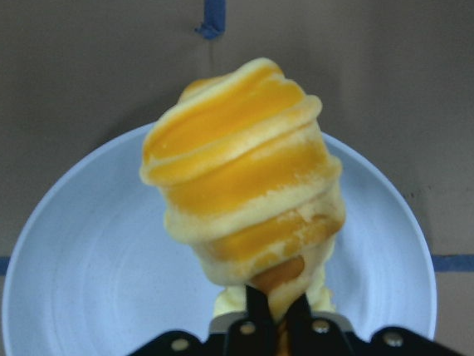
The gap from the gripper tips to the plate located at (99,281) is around 9.0 centimeters.
